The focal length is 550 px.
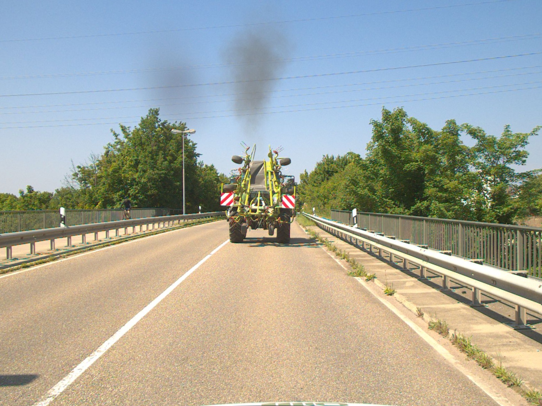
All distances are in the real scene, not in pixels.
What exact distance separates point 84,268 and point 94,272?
3.04 ft

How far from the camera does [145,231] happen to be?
27.4 metres

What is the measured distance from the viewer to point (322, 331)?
6.66 m

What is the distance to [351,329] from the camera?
6767 millimetres

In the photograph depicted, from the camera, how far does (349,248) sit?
57.4ft

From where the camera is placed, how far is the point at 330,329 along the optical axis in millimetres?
6639

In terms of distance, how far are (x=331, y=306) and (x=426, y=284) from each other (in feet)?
7.96

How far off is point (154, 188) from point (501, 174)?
34.2 meters

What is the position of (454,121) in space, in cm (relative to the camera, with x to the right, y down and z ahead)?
(829, -351, 2461)

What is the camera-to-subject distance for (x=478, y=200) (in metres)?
21.8

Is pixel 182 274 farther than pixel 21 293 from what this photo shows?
Yes

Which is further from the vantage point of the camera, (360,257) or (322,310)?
(360,257)

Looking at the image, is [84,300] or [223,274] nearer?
[84,300]

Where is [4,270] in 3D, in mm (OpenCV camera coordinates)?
(-5772, 1401, 11922)

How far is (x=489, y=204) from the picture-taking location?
22750 mm

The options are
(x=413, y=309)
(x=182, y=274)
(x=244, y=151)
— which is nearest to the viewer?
(x=413, y=309)

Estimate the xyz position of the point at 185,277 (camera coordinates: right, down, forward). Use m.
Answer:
(-1.76, 1.46, 11.26)

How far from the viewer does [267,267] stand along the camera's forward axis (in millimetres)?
12975

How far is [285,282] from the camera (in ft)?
34.6

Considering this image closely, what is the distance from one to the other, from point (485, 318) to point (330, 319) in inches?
77.2

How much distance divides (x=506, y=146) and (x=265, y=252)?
11394mm

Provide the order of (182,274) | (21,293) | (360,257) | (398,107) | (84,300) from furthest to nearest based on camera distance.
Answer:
(398,107)
(360,257)
(182,274)
(21,293)
(84,300)

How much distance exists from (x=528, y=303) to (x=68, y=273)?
31.3ft
